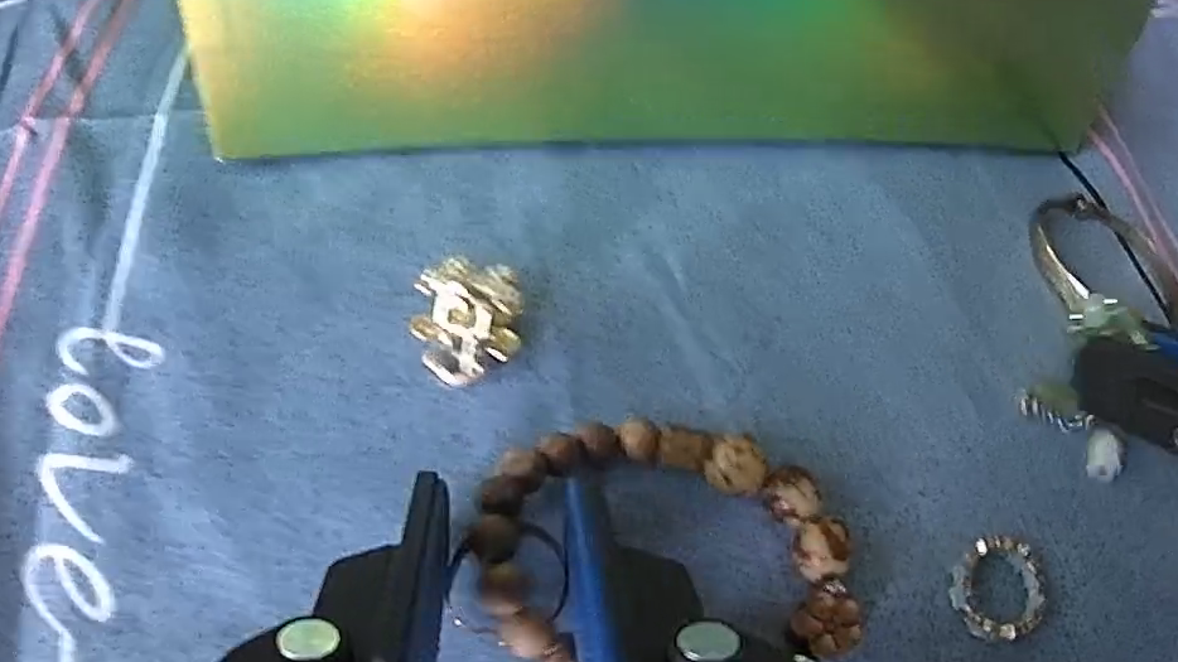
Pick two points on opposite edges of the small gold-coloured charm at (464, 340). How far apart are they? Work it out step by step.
Physical span ≈ 2.4 cm
Endpoints: (462, 384), (470, 262)
Apparent span = √((470 - 462)² + (384 - 262)²) = 122 px
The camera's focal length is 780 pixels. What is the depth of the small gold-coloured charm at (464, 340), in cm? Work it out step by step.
Distance from the camera = focal length · physical span / apparent span = 780 · 2.4 / 122 = 15.3 cm
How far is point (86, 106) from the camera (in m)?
0.200
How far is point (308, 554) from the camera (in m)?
0.126
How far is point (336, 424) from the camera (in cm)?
14.3
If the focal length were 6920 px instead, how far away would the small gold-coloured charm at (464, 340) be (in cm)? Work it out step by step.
Distance from the camera = focal length · physical span / apparent span = 6920 · 2.4 / 122 = 136.1 cm
